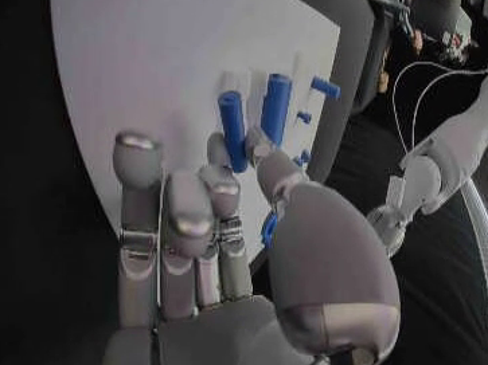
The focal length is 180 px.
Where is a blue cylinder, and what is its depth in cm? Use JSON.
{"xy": [278, 87], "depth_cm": 14.8}
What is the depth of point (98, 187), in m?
0.09
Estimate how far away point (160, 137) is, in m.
0.11
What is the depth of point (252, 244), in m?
0.33
